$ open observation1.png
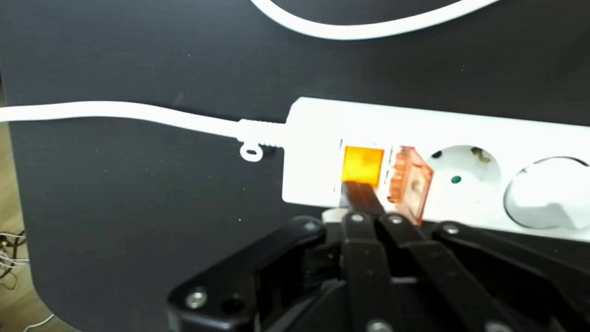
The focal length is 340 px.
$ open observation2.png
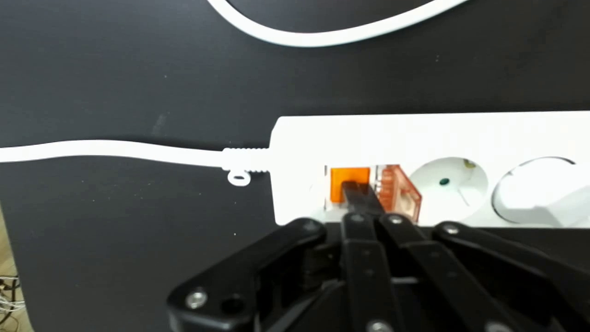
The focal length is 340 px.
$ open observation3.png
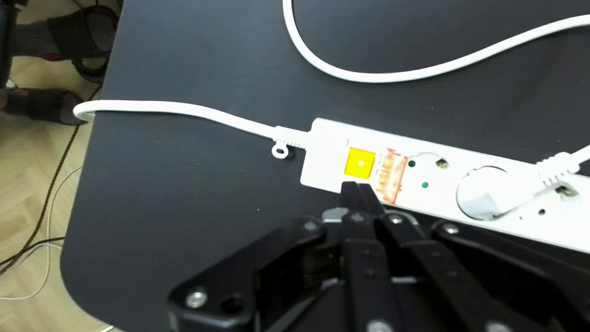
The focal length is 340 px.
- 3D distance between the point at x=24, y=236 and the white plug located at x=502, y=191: 60.9 in.
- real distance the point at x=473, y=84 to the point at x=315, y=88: 4.7 in.
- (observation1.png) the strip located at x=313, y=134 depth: 6.6 in.
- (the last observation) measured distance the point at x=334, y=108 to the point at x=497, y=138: 5.0 in.
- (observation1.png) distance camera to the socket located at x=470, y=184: 7.1 in.
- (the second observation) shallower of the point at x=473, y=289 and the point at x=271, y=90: The point at x=473, y=289.
